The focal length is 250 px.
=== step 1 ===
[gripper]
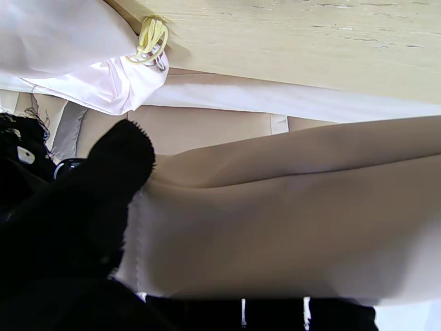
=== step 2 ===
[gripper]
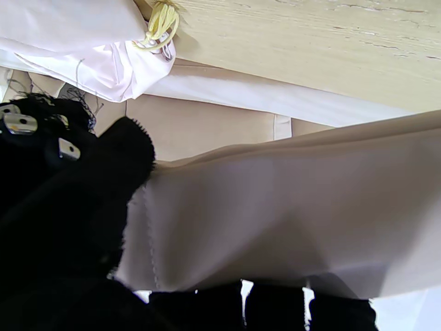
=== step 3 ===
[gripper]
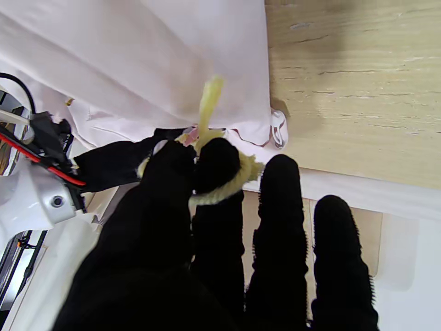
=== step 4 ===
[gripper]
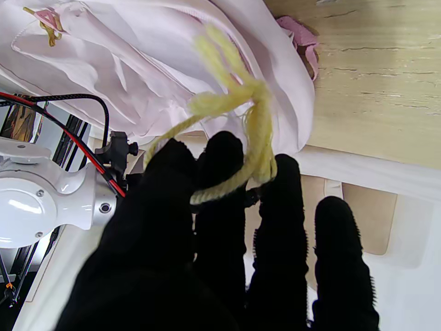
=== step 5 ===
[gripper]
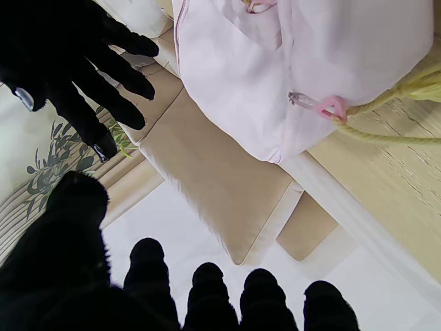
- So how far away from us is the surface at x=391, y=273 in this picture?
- Roughly 45.4 cm.
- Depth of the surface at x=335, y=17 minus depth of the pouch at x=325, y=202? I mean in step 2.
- Roughly 14.0 cm.
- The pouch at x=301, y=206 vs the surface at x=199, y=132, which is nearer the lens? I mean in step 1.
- The pouch at x=301, y=206.
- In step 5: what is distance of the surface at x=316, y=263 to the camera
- Roughly 48.2 cm.
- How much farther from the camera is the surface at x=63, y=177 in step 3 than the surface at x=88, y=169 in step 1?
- 18.7 cm.
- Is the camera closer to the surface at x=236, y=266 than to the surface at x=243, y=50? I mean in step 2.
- Yes.
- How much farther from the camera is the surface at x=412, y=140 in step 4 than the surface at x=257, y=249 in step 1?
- 26.7 cm.
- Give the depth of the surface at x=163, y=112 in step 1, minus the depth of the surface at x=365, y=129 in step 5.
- 31.5 cm.
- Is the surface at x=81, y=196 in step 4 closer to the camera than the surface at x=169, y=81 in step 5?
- Yes.
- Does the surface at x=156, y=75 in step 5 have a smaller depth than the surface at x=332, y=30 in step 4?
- No.
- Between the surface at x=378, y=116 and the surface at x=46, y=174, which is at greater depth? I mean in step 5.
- The surface at x=46, y=174.
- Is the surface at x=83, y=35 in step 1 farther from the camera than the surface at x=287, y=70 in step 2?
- No.
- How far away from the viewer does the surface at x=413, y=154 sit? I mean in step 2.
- Roughly 8.3 cm.
